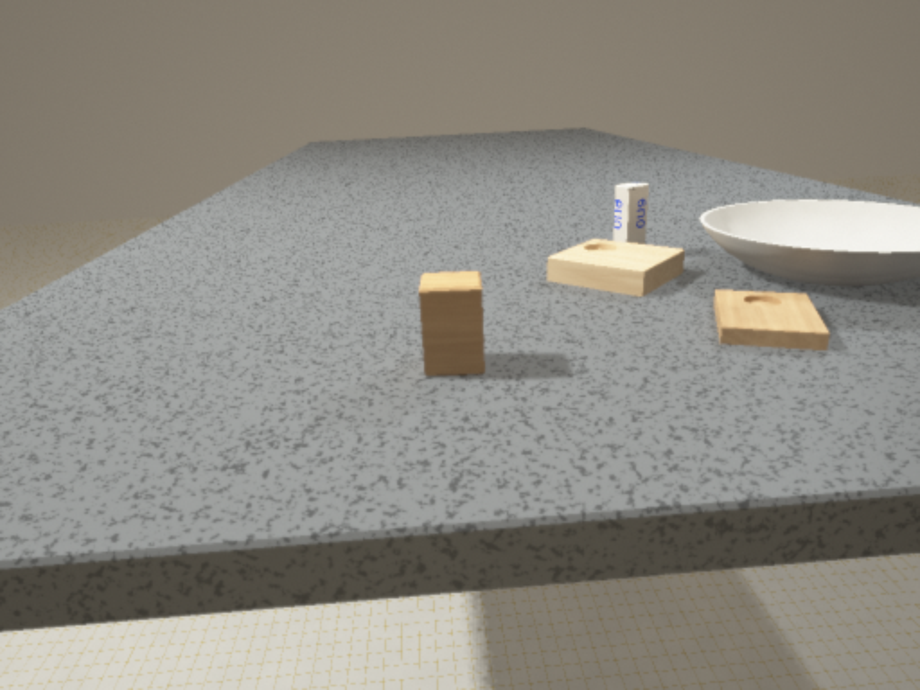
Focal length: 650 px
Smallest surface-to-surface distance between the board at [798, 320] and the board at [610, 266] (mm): 45 millimetres
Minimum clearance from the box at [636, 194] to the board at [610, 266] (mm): 13 millimetres
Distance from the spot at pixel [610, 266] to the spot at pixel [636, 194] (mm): 101 millimetres
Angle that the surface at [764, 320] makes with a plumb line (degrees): 89 degrees
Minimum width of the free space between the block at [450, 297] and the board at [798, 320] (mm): 131 millimetres
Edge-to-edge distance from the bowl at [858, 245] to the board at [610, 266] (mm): 20 millimetres
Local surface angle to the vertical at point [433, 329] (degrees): 0 degrees
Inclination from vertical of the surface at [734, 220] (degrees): 41 degrees
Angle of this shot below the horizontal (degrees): 22 degrees
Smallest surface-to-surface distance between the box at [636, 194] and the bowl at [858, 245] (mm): 42 millimetres
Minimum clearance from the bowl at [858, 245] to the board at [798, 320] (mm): 24 millimetres
